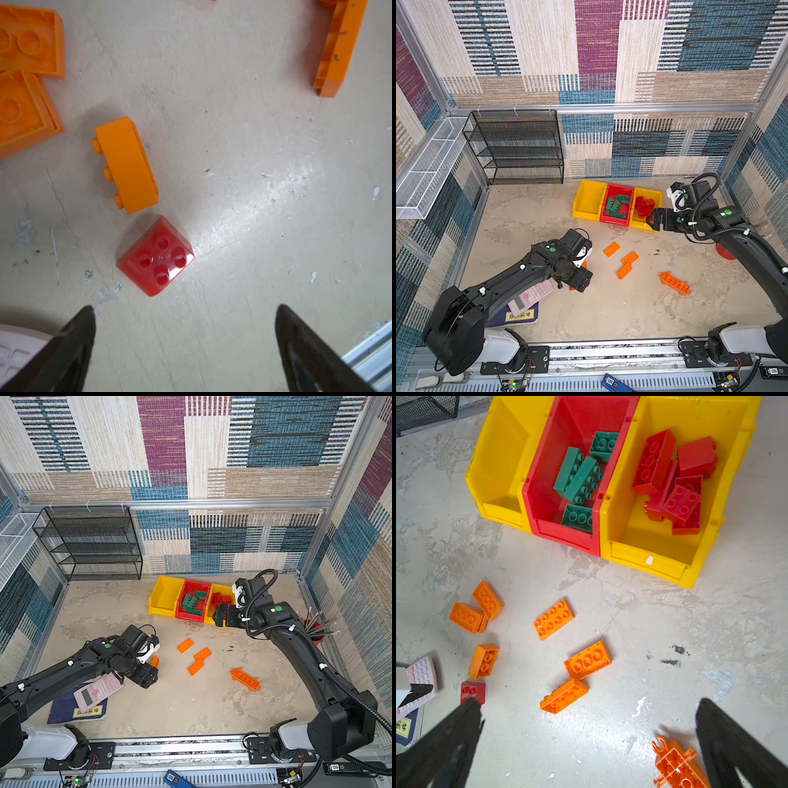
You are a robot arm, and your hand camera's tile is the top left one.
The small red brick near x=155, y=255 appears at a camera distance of 144 mm.
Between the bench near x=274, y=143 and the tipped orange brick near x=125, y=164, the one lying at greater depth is the bench.
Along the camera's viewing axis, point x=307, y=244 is 183 mm out.
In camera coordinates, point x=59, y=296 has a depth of 158 mm.
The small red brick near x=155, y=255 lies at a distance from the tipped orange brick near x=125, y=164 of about 60 mm.
